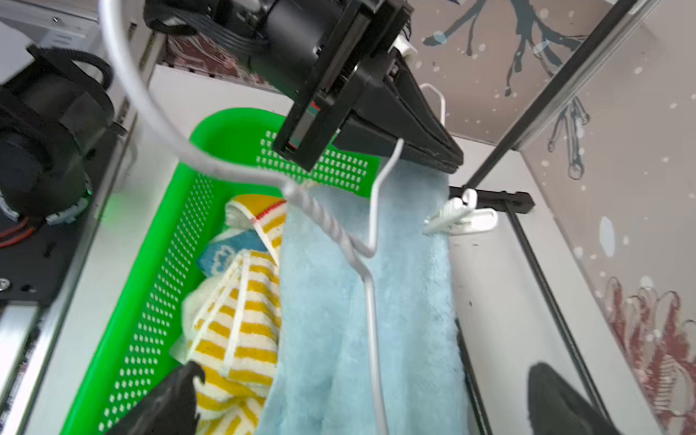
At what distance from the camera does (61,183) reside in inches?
13.12

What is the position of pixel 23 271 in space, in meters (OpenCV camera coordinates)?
(-0.280, 0.041, 0.339)

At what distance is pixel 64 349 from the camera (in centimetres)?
33.4

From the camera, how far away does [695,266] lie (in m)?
0.525

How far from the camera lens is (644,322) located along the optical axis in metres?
0.584

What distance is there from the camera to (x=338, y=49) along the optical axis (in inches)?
6.91

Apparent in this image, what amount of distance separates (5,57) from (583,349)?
0.707 metres

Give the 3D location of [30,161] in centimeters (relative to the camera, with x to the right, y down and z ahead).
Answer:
(-23.0, -4.0, 27.6)

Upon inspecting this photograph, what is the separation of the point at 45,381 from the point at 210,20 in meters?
0.305

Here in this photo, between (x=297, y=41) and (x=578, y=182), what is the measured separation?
70.2 cm

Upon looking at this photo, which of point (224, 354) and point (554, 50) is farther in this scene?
point (554, 50)

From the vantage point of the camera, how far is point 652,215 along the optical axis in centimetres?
57.9

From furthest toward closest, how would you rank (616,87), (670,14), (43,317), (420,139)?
(616,87), (670,14), (43,317), (420,139)

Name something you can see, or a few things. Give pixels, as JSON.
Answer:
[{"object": "clothespin", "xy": [460, 218]}, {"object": "hanger", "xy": [323, 218]}]

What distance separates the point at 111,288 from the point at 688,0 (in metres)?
0.869

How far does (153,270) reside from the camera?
11.63 inches

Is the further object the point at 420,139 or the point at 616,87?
the point at 616,87

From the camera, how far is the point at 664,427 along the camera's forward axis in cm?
55.2
